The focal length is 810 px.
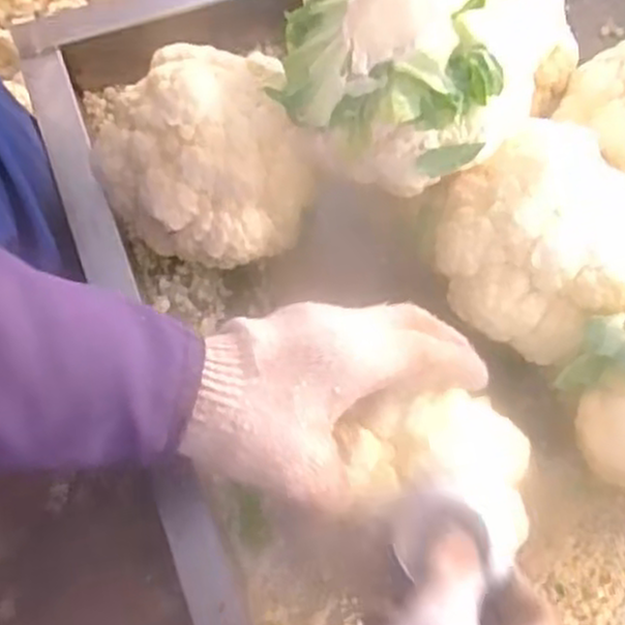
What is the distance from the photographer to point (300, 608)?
0.514 meters

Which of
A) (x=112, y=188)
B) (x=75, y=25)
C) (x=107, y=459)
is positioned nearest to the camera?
(x=107, y=459)

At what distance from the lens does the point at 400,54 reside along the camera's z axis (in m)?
0.462

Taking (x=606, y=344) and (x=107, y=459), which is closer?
(x=107, y=459)

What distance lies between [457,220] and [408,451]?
16.3 centimetres

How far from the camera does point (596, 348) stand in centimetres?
47.2

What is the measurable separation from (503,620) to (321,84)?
1.006 ft

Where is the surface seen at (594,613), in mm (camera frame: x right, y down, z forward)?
(184, 197, 511)

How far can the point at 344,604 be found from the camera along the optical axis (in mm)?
517

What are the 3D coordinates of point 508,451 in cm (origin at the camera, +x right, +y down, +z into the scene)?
(11.3, 8.1, 45.8)

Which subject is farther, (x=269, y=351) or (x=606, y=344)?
(x=606, y=344)

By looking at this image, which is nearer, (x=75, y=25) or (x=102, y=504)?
(x=75, y=25)

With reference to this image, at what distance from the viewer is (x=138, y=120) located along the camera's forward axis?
53.2cm

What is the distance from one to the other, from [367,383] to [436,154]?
16.1 cm

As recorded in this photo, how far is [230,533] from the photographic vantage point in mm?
529

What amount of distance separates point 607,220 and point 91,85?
39.9cm

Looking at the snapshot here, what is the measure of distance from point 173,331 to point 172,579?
1.712 feet

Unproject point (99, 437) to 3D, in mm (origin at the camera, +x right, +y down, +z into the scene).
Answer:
(-95, 57, 364)

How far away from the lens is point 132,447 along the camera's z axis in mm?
372

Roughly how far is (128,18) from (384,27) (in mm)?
237

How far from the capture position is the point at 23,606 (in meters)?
0.809

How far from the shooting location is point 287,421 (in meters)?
0.370

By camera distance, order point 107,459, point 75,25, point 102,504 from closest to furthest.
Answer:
point 107,459 → point 75,25 → point 102,504
